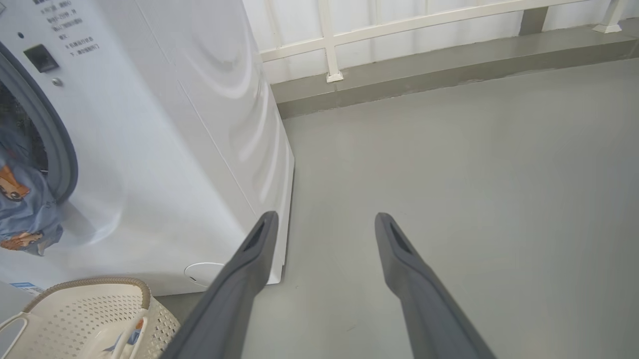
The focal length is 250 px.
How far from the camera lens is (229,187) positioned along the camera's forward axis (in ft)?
1.102

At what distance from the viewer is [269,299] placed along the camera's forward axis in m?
0.477

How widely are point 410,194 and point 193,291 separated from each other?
0.519 meters

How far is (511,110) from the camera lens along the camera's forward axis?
76.3cm

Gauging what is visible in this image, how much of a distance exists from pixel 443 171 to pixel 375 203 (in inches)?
7.91

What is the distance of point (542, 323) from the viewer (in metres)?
0.349

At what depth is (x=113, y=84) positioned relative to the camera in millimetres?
212

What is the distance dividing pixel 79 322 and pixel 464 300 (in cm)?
72.5

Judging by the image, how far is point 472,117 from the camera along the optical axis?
0.781 m

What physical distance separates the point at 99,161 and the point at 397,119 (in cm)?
81.4

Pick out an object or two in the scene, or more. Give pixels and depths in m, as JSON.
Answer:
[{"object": "basket", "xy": [74, 309], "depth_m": 0.462}]

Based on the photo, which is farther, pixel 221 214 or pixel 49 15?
pixel 221 214

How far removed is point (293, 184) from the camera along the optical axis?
71.9cm

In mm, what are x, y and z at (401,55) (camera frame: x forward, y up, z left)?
(1092, 547, -374)

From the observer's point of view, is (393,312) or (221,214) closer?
(221,214)

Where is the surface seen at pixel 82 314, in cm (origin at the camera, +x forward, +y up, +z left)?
(47.1, -27.5, 46.9)

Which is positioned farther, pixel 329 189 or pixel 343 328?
pixel 329 189

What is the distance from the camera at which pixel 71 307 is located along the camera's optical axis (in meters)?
0.458
